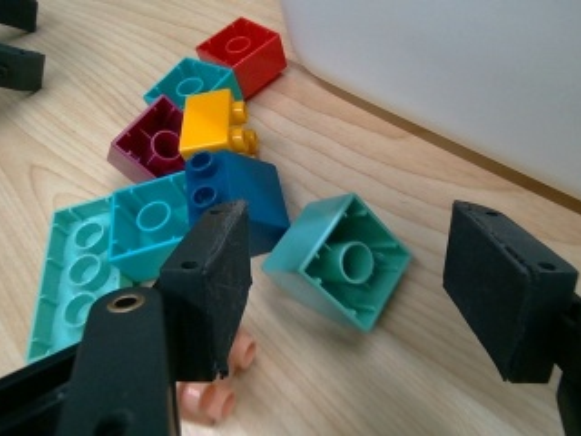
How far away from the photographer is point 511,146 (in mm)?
130

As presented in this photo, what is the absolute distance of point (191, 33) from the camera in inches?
9.97

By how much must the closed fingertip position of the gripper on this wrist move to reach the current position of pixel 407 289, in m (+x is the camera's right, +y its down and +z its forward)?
(0.024, 0.018, 0.022)

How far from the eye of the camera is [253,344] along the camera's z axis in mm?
127

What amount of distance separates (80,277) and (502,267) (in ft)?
0.486

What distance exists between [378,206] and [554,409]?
86mm

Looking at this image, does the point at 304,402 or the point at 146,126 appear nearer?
the point at 304,402

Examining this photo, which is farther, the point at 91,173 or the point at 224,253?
the point at 91,173

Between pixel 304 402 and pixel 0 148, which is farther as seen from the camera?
pixel 0 148

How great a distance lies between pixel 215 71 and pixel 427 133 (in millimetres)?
104

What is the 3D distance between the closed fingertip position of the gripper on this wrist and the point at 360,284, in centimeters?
2.2

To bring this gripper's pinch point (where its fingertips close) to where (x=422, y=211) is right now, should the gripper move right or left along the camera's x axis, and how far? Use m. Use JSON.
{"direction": "right", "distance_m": 0.034}

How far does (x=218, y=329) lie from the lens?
78mm

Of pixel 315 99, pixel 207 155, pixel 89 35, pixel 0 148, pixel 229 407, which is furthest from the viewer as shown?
pixel 89 35

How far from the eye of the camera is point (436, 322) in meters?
0.126

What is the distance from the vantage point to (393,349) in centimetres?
12.5

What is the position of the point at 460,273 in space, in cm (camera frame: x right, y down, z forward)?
(4.1, 1.3, 9.2)

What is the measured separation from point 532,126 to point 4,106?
11.22 inches

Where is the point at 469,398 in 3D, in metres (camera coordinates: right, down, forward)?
(0.053, 0.053, 0.112)

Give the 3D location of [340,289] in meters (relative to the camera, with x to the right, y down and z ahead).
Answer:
(0.016, 0.023, 0.126)

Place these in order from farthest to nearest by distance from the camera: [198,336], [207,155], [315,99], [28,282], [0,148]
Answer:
1. [0,148]
2. [315,99]
3. [28,282]
4. [207,155]
5. [198,336]

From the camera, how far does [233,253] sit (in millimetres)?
88

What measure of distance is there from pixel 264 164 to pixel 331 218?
0.158ft

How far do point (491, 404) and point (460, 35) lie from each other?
4.27 inches

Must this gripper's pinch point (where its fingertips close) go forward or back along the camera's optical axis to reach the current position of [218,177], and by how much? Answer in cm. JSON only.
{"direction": "forward", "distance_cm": 3.0}

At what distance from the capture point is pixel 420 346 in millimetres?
123

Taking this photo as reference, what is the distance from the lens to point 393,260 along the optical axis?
0.131m
